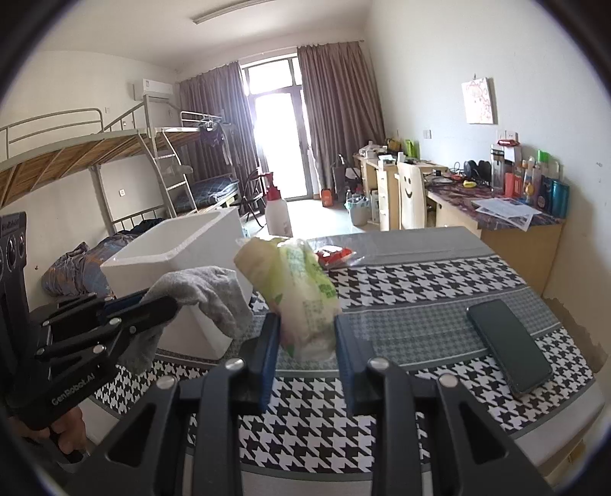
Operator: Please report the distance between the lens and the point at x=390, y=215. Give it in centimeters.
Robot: 183.6 cm
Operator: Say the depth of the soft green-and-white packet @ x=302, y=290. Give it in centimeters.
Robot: 11.7 cm
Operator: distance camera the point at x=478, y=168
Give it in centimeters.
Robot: 94.1 cm
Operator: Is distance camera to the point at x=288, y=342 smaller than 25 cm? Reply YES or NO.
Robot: YES
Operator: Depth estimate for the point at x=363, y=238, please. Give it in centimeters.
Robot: 56.4 cm
